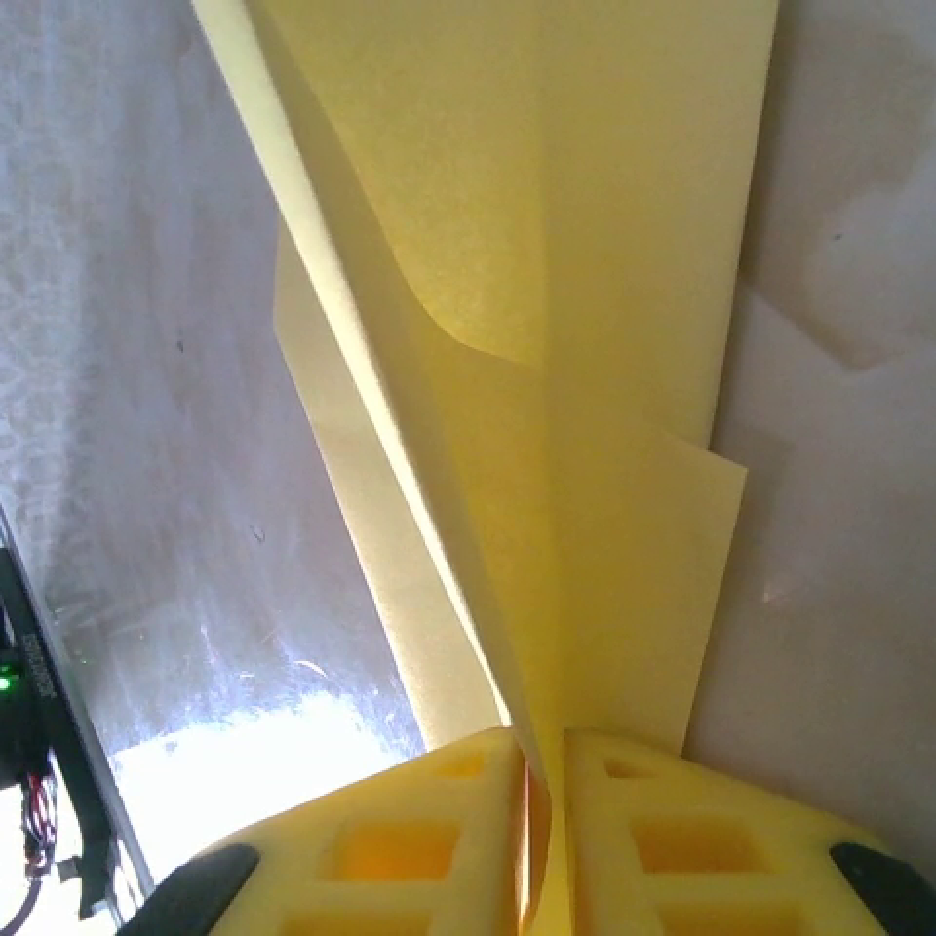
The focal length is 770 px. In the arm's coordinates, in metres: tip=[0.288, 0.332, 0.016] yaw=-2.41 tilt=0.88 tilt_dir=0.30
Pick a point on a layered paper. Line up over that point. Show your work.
Layered paper: at (566, 293)
Going straight down, the gripper lands at: (551, 766)
Error right in the image ≈ 0.003 m
Error up in the image ≈ 0.056 m
Image right, in the arm's axes = (cos(yaw), sin(yaw)) = (cos(-2.41), sin(-2.41)) = (-0.744, -0.668)
Image up, in the arm's axes = (-sin(yaw), cos(yaw)) = (0.668, -0.744)
Move = error right * image right + error up * image up = 0.003 * (-0.744, -0.668) + 0.056 * (0.668, -0.744) = (0.035, -0.044) m
New position = tip + move = (0.288, 0.332) + (0.035, -0.044) = (0.323, 0.288) m
Distance to move = sqrt(0.035^2 + (-0.044)^2) = 0.056 m
Lined up already (within 0.02 m)? 0.056 >= 0.02, so no
